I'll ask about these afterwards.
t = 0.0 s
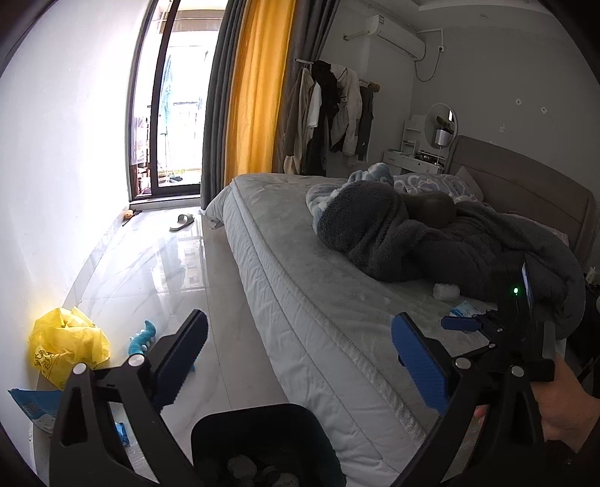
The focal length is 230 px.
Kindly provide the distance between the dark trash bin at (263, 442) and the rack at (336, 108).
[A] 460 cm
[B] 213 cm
B
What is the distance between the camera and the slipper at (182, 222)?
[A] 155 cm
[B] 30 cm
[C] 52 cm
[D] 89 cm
A
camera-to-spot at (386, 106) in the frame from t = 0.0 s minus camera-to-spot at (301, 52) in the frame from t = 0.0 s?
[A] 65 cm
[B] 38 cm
A
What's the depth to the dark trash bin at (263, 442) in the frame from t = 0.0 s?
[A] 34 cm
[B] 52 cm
A
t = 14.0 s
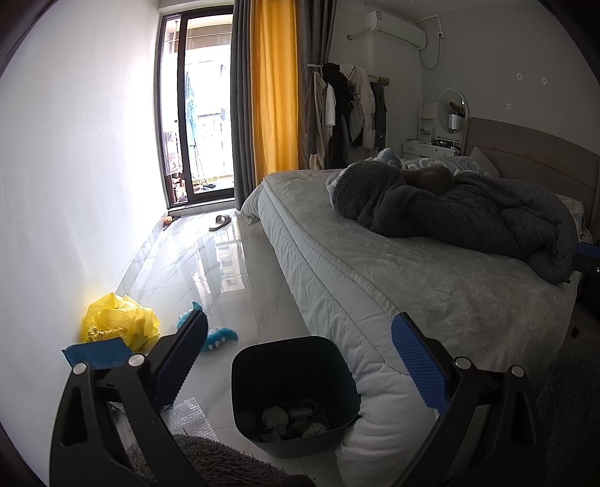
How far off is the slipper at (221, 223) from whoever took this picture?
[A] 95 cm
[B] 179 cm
B
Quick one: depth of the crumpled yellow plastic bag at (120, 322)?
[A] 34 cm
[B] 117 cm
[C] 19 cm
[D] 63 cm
D
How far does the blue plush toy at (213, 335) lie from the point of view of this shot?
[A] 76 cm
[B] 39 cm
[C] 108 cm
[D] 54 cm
A
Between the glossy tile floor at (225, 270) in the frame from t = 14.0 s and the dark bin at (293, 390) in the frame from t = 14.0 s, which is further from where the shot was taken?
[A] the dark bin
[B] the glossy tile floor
B
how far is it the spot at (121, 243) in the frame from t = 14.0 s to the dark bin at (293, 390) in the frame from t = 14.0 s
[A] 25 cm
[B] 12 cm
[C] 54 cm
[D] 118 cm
D
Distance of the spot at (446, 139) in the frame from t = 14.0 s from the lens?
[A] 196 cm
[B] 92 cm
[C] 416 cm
A
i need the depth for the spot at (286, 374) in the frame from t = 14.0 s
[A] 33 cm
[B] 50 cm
B
